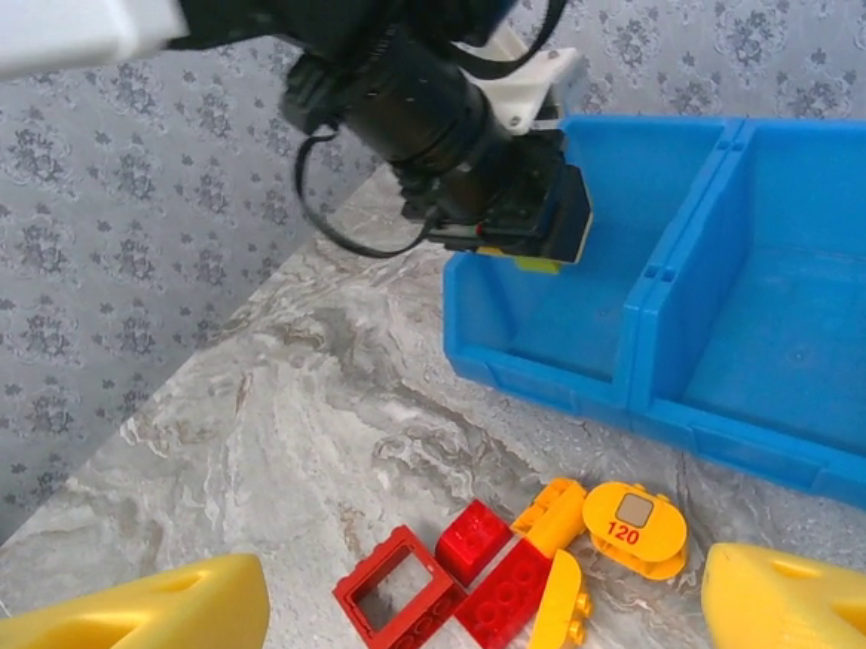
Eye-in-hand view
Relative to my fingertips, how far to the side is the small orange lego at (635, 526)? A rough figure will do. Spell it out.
four inches to the right
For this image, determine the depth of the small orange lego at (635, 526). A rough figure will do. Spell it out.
fourteen inches
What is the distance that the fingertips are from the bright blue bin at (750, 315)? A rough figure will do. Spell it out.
sixteen inches
